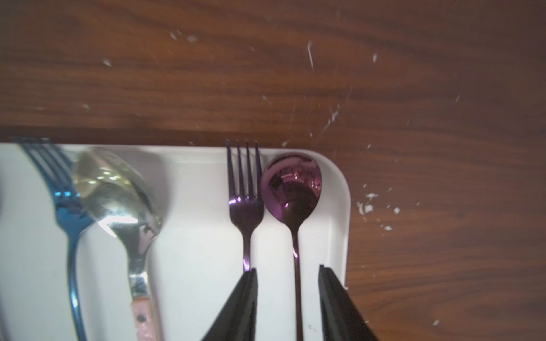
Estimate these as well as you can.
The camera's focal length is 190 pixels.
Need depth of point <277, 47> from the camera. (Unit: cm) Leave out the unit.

12.2

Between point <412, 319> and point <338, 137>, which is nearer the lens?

point <338, 137>

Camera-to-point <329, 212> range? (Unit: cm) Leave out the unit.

14.1

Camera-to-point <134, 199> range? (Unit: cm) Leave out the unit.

11.6

